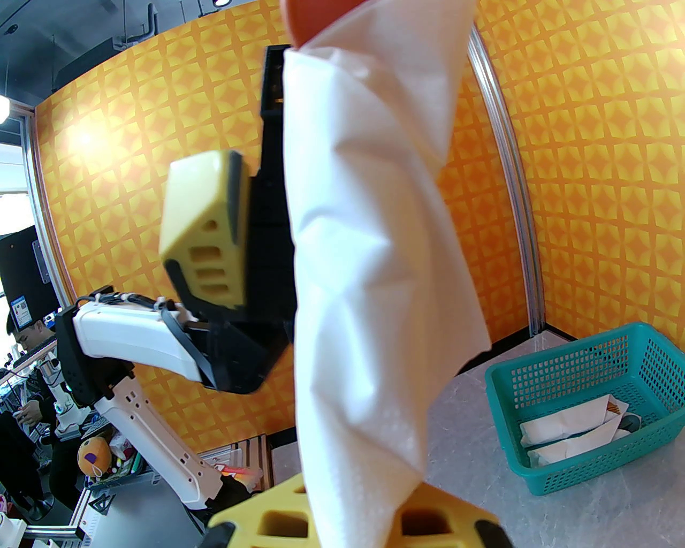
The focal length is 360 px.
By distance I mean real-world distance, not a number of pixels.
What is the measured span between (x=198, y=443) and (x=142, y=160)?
0.64 meters

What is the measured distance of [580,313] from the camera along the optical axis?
0.68 m

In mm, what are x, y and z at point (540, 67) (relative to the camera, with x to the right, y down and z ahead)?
(381, -449, 514)

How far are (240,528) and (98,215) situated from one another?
2.395ft

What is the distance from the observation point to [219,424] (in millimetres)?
739

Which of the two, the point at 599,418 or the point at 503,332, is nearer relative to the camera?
the point at 599,418

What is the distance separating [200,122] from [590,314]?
0.90 metres

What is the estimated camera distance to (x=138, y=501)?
1.942ft

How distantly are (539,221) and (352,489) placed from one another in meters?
0.84

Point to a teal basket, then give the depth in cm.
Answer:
(587, 396), 52.7 cm

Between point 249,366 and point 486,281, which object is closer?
point 249,366

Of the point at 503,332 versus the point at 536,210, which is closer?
the point at 536,210

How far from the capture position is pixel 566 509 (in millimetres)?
350

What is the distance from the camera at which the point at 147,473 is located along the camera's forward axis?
69.5 centimetres

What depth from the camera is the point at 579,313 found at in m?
0.69

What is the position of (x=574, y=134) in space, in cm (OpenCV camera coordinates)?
(43.1, -30.5, 52.3)

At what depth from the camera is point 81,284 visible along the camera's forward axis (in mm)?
588

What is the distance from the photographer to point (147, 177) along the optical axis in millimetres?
582
